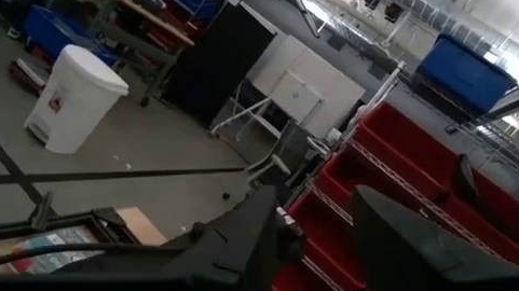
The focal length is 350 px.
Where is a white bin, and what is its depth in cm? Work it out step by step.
Location: (73, 97)
Edges: (36, 137), (103, 62)
Size in the image = √((103 - 36)² + (137 - 62)²) = 101 px
True size ≈ 66.3 cm
Distance = focal length × true size / size in the image = 350 × 66.3 / 101 = 229.8 cm
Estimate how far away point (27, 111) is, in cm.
249.8
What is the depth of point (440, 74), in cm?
174.2
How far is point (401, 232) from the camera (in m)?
0.07
